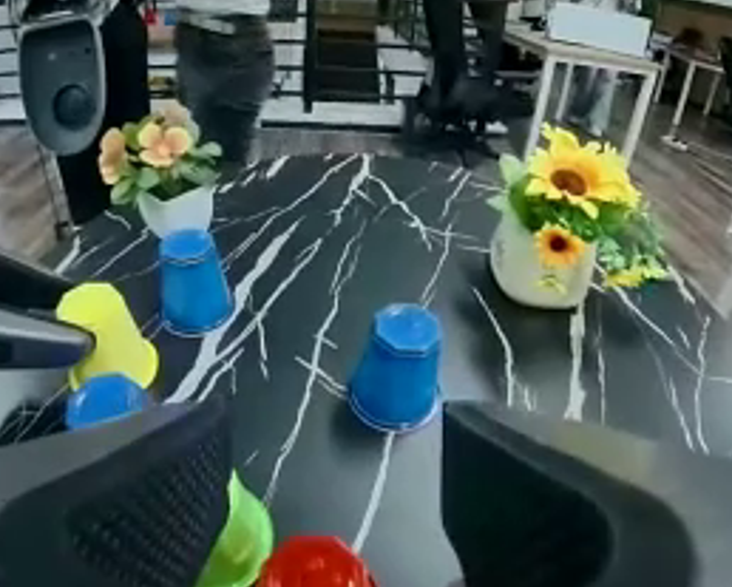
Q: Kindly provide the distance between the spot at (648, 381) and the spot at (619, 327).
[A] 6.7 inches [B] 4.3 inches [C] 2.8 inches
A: [C] 2.8 inches
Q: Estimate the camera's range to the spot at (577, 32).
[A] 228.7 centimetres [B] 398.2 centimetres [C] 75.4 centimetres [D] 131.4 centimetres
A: [A] 228.7 centimetres
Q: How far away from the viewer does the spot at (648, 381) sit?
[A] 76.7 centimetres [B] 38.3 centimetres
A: [B] 38.3 centimetres
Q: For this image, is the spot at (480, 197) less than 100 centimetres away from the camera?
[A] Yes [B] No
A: [A] Yes
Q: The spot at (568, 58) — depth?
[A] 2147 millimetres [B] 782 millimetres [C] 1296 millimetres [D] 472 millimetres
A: [A] 2147 millimetres
